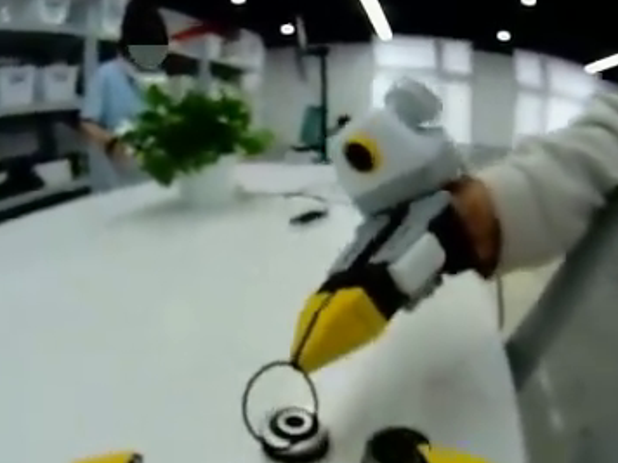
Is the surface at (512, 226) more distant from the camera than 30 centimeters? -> No.
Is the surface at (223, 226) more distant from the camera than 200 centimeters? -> No.
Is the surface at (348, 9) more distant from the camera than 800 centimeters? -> No.
